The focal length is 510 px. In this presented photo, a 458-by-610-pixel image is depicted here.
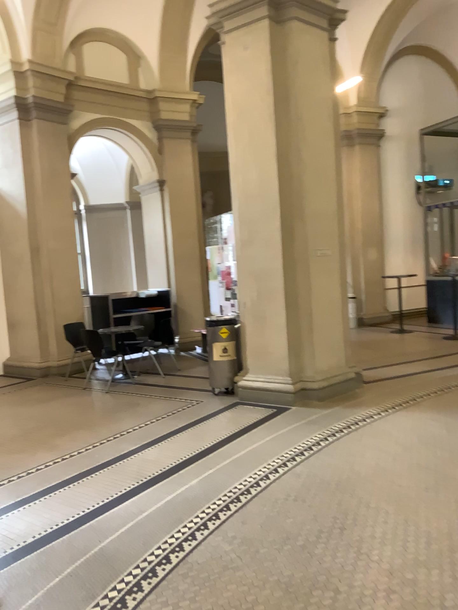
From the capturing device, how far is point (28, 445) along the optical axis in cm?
457

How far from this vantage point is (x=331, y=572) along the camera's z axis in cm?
244

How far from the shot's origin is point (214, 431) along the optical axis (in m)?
4.64

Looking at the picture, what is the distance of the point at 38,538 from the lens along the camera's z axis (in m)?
2.93

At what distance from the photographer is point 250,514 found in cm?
304

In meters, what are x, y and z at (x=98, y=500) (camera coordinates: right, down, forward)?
(-0.87, 1.30, 3.38)

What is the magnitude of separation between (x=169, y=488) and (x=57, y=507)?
730 mm

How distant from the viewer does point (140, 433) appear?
470 centimetres

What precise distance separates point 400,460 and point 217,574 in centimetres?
179

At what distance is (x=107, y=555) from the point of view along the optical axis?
8.91ft

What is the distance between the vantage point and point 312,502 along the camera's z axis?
3141 mm

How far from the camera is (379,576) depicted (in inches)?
93.8

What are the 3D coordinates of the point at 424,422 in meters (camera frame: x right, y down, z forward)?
(1.70, 1.04, 4.47)

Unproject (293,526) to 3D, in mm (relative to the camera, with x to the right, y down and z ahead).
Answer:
(357, 1257, 2875)
